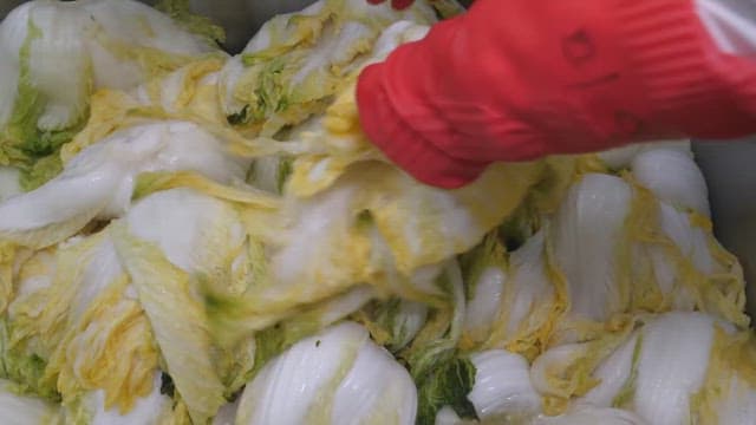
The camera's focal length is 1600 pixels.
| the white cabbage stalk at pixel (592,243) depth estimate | 1.3 m. |
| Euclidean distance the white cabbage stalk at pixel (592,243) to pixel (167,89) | 0.5 m. |
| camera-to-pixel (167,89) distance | 1.5 m. |
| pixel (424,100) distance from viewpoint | 1.1 m. |
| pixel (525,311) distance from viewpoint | 1.3 m. |
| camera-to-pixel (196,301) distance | 1.3 m. |
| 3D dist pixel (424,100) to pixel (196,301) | 0.3 m. |
